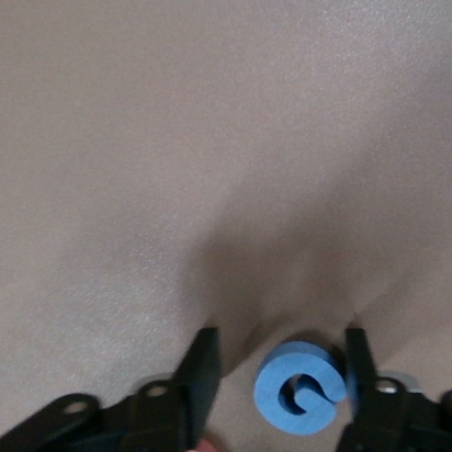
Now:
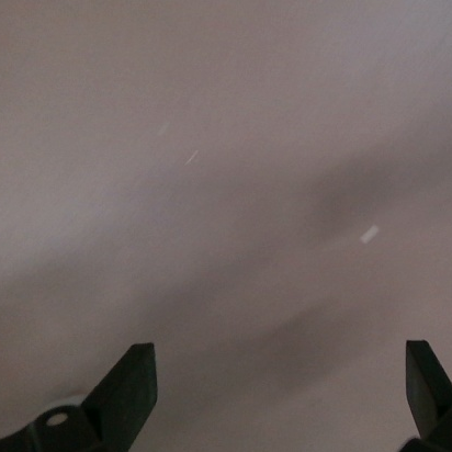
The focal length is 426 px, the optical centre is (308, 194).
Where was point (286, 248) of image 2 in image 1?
[428, 32]
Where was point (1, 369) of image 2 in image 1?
[36, 411]
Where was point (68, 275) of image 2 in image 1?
[90, 214]
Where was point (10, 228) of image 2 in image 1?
out of view
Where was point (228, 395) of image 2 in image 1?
[410, 329]
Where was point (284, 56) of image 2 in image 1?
out of view
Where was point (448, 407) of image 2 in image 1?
on the gripper
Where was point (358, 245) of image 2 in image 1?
out of view
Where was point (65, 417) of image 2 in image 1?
on the gripper
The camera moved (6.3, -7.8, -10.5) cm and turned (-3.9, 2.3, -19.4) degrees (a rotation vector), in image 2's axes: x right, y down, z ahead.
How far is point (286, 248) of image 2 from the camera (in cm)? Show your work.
Same point in image 1: (428, 32)
Lens distortion: small
With the camera's turn undone = (428, 32) rotated by (3.9, -2.3, 19.4) degrees = (465, 48)
Disparity in y = 48 − 248 = -200 px
Pixels from centre = 48 − 194 = -146 px
Depth = (focal length × move down − pixels from centre × move ahead) / disparity = (426 × (-7.8) − (-146) × (-10.5)) / (-200) = (-3322.8 − 1533) / (-200) = -4855.8 / (-200) = 24.3 cm
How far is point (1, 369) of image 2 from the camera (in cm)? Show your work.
Same point in image 1: (36, 411)
Lens distortion: small
With the camera's turn undone = (36, 411) rotated by (3.9, -2.3, 19.4) degrees = (-34, 277)
Disparity in y = 277 − 369 = -92 px
Pixels from centre = 277 − 194 = 83 px
Depth = (focal length × move down − pixels from centre × move ahead) / disparity = (426 × (-7.8) − 83 × (-10.5)) / (-92) = (-3322.8 − (-871.5)) / (-92) = -2451.3 / (-92) = 26.6 cm
